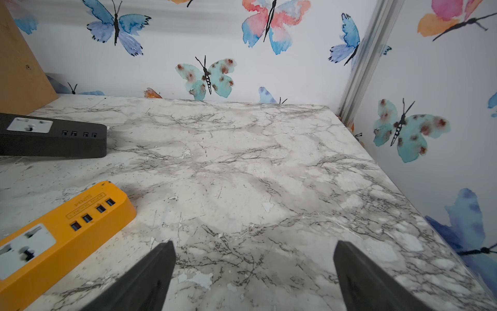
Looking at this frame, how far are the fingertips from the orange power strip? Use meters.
Approx. 0.186 m.
